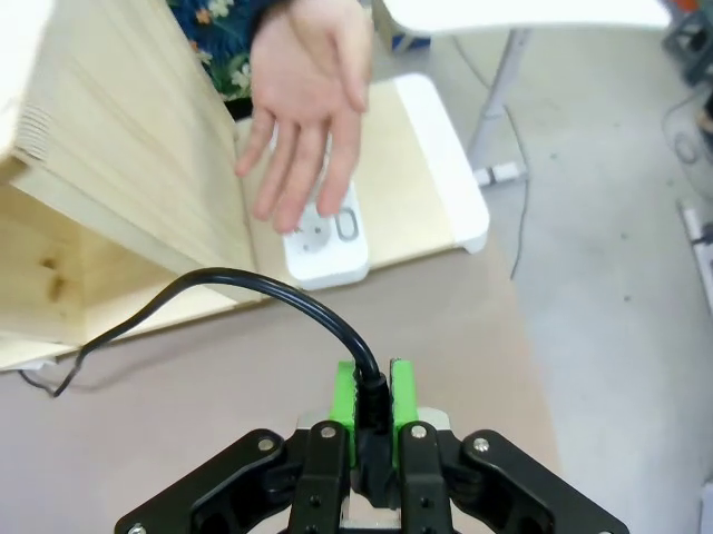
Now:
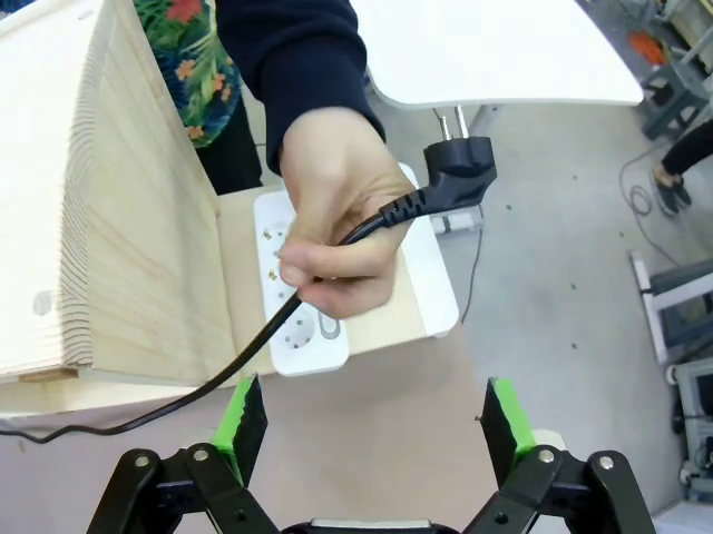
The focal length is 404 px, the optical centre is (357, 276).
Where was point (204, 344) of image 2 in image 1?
[205, 234]
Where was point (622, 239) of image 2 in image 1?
[669, 188]
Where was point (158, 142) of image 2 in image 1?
[156, 42]
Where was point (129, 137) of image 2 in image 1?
[121, 23]
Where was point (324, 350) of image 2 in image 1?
[342, 255]
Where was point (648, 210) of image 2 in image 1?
[694, 159]
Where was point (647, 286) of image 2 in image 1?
[698, 236]
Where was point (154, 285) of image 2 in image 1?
[140, 149]
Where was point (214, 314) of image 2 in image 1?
[224, 219]
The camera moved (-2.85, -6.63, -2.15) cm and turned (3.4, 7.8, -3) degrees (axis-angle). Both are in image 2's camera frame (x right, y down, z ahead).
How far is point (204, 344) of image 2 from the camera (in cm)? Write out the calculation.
In image 1: (205, 234)
Lens distortion: too large to triangulate
Depth ≈ 26.4 cm
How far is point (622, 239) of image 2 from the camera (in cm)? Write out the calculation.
In image 1: (669, 188)
Lens distortion: too large to triangulate
Depth ≈ 156.7 cm
